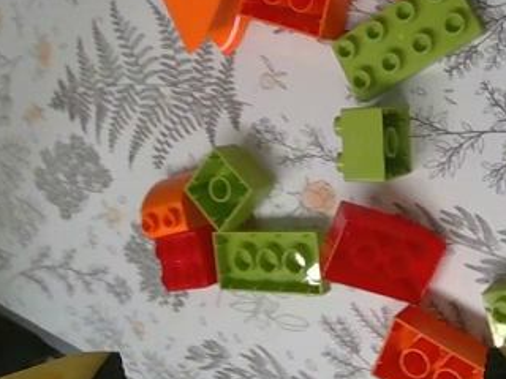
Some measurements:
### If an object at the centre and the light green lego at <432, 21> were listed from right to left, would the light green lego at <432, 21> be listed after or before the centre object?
before

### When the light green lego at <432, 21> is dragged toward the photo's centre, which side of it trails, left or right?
right

